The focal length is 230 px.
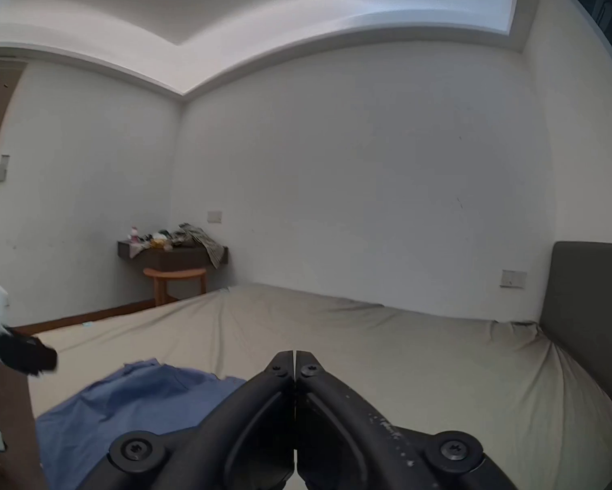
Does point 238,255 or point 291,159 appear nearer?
point 291,159

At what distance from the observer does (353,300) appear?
137.4cm

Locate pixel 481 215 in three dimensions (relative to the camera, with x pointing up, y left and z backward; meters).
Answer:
(0.173, -0.982, -1.042)

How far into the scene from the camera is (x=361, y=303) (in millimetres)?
1311

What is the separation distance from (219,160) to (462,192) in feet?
6.12

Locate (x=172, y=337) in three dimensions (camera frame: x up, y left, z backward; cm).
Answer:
(-34.2, 49.6, -71.8)

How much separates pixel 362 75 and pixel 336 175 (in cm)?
77.0

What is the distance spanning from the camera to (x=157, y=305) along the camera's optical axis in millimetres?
1187

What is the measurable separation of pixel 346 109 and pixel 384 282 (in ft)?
3.75

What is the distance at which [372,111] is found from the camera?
4.206ft

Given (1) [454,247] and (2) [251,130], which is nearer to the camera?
(1) [454,247]

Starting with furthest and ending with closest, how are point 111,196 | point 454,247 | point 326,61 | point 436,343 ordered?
point 111,196
point 326,61
point 454,247
point 436,343

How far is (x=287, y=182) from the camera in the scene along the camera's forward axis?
155.6cm

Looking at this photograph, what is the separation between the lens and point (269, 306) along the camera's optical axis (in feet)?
3.96

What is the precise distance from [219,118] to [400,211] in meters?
1.77

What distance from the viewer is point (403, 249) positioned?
49.07 inches

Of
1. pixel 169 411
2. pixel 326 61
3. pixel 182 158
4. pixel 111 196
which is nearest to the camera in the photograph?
pixel 169 411

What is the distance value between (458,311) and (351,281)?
67.7 centimetres

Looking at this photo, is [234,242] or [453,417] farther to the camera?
[234,242]

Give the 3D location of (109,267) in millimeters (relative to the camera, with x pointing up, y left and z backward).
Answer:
(-190, 1825, -1620)

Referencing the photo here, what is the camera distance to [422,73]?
1.11m

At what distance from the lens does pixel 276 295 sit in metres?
1.38

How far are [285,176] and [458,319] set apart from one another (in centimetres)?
142.4
